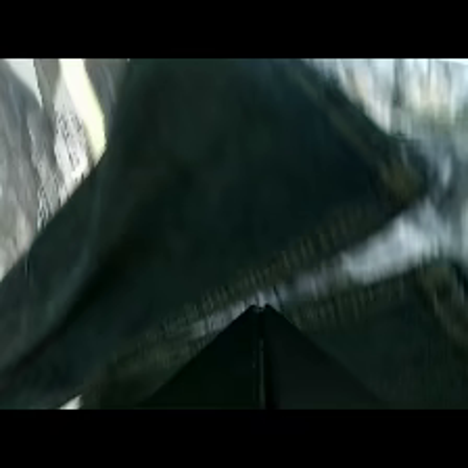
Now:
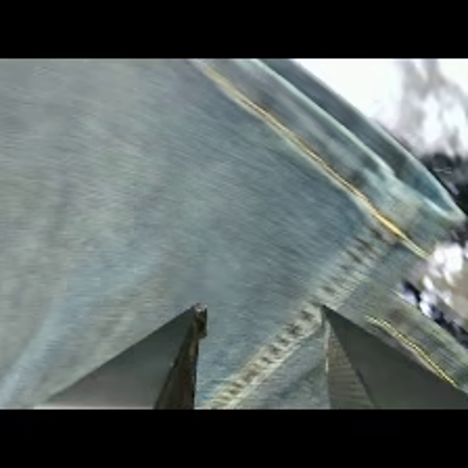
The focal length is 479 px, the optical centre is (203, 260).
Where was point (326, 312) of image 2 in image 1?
on the gripper
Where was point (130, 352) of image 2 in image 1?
on the gripper
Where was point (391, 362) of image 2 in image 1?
on the gripper
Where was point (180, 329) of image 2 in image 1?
on the gripper
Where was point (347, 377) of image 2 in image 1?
on the gripper
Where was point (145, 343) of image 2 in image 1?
on the gripper
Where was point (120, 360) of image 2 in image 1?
on the gripper
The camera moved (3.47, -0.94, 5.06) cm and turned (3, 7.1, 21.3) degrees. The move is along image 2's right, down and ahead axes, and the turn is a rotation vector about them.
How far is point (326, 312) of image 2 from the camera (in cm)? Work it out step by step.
In image 1: it moves with the camera, so can't triangulate
Depth by eye ≈ 15.5 cm
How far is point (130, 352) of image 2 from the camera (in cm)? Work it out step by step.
In image 1: it moves with the camera, so can't triangulate
Depth by eye ≈ 12.5 cm
